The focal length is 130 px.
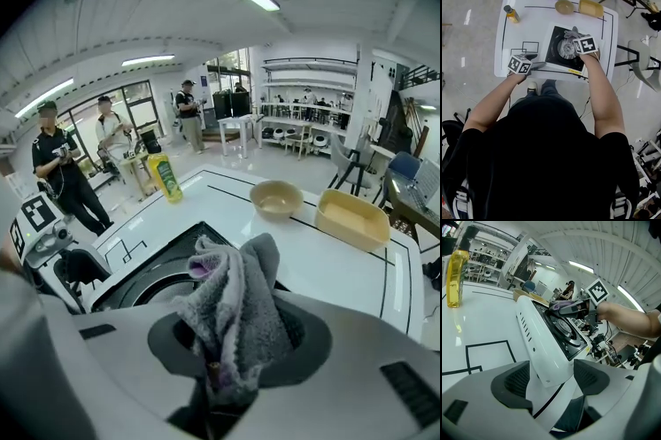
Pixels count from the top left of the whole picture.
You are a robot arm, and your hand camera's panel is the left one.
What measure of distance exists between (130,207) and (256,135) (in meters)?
3.464

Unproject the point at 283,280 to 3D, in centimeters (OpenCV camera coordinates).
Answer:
(10.4, 10.3, 19.5)

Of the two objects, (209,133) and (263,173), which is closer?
(263,173)

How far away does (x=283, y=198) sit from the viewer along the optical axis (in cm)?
30.7

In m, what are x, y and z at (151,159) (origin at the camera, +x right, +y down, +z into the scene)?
(-0.179, -0.154, 0.320)

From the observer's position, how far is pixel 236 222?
308 millimetres

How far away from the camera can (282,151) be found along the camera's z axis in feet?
8.768

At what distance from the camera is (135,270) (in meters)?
0.171

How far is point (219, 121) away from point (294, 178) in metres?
1.811

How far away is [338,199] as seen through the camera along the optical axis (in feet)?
0.829

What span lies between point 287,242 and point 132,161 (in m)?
1.894

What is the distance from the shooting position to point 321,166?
6.543 ft

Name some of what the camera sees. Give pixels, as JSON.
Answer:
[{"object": "cloth", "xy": [234, 311]}, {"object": "burner ring", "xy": [147, 280]}]

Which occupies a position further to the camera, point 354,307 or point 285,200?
point 285,200

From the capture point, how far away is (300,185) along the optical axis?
173.6 cm

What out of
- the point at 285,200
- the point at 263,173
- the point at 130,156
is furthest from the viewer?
the point at 263,173

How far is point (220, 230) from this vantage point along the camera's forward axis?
30.2cm

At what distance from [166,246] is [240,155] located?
3089 millimetres
